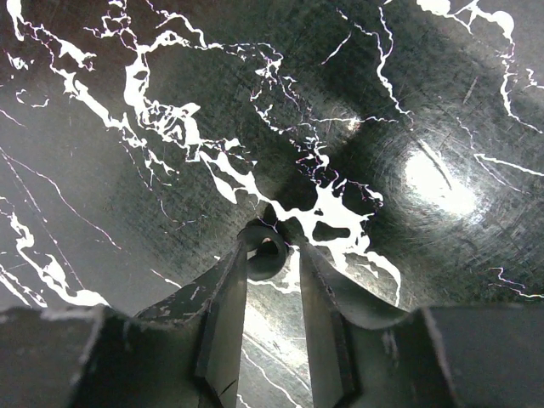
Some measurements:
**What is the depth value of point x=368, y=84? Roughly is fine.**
~14 centimeters

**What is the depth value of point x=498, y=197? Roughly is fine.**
~14 centimeters

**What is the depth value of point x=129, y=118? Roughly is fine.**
~17 centimeters

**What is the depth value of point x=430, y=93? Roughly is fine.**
~13 centimeters

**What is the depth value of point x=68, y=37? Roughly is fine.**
~17 centimeters

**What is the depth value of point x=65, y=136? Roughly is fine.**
~19 centimeters

